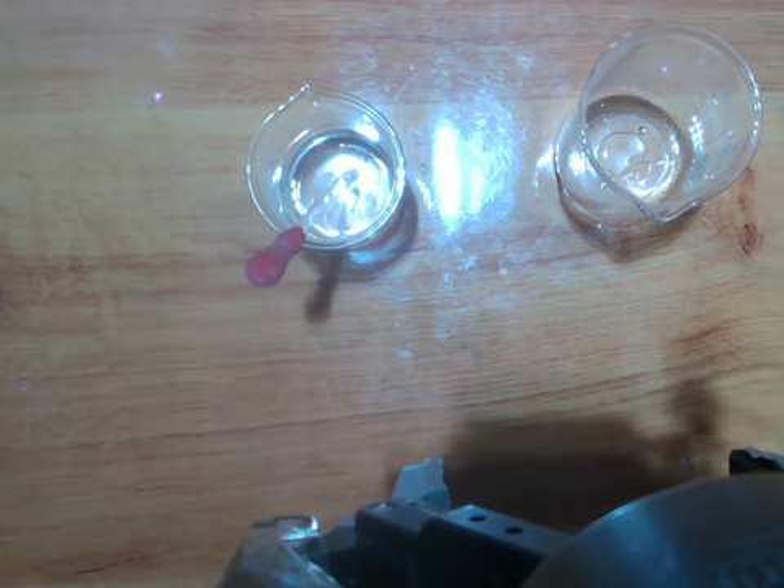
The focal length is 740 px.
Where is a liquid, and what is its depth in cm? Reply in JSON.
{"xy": [634, 138], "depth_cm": 42.1}
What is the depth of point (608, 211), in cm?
42.1
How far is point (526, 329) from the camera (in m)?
0.425
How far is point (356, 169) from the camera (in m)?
0.416
